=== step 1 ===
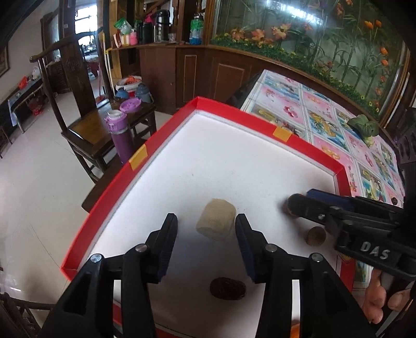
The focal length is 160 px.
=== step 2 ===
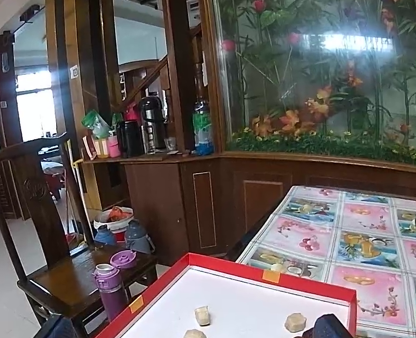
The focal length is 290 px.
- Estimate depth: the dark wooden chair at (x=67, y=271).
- approximately 93.5 centimeters
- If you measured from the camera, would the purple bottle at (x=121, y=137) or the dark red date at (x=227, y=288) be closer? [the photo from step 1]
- the dark red date
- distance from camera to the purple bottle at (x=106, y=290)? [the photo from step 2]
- approximately 57.2 centimeters
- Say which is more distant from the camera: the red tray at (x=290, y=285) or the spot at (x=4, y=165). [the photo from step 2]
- the spot at (x=4, y=165)
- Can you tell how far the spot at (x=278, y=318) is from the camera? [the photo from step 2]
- approximately 31.3 centimeters
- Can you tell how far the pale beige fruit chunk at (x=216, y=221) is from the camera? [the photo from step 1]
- approximately 12.2 centimeters
